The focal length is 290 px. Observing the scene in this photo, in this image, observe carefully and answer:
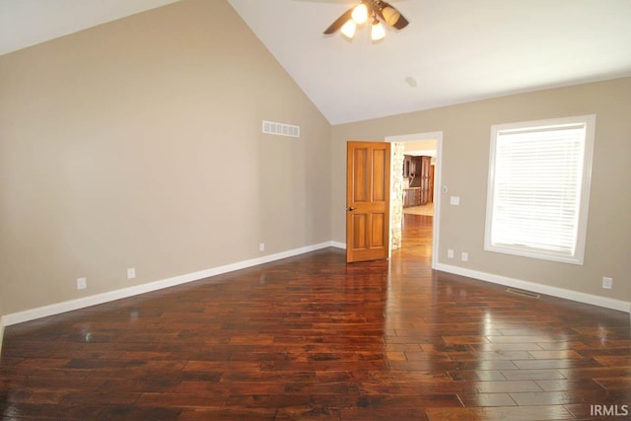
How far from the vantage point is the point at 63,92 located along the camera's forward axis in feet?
10.2

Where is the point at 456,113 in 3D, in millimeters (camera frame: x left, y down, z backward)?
(-2183, -1491, -4508)

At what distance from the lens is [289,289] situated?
158 inches

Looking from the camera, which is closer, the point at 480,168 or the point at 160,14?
the point at 160,14

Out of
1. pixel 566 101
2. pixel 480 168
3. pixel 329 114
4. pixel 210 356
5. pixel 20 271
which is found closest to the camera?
pixel 210 356

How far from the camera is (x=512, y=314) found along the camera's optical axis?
327 cm

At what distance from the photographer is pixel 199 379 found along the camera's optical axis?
2.17m

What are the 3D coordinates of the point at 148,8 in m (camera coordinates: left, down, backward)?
(2.02, -2.44, -3.53)

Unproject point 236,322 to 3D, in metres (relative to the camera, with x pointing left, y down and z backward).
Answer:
(0.83, 1.17, -3.05)

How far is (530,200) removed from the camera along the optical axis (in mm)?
3998

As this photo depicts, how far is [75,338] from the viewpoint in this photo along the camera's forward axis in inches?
107

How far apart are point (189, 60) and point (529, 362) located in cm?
506

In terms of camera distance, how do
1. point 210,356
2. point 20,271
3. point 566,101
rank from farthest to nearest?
point 566,101
point 20,271
point 210,356

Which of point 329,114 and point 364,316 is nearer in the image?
point 364,316

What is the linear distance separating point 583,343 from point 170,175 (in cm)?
491

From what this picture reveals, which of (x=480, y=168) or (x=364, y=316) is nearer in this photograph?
(x=364, y=316)

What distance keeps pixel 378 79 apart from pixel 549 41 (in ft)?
6.85

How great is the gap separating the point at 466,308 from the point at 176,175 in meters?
4.08

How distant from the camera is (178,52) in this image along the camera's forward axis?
12.8ft

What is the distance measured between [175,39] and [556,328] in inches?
218

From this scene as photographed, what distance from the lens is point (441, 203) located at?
479cm

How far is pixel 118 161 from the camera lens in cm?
352

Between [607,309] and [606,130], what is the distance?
2052 millimetres
